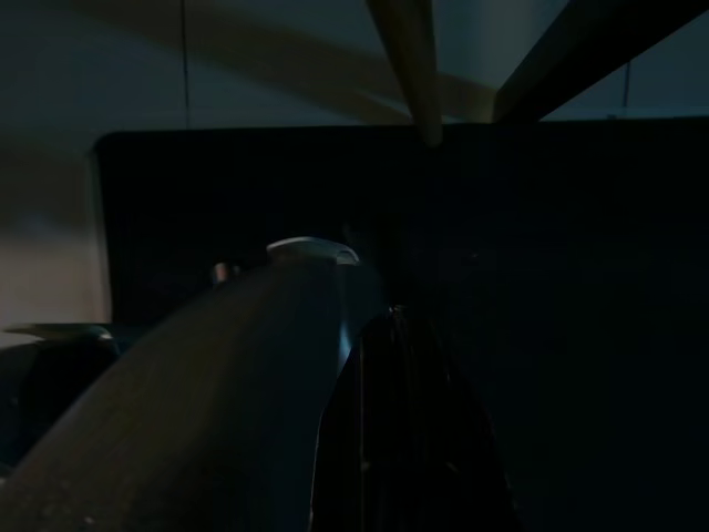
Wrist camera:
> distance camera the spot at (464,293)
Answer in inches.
24.4 in
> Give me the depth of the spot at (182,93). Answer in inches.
26.0 in
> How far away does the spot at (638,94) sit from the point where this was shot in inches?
22.8 in
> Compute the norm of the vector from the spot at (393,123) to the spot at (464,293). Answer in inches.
10.1 in
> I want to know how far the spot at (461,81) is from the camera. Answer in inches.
23.8 in
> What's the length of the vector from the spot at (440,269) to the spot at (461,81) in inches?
10.2 in
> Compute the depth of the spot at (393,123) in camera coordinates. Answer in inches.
24.5 in
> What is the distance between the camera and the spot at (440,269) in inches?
24.7 in
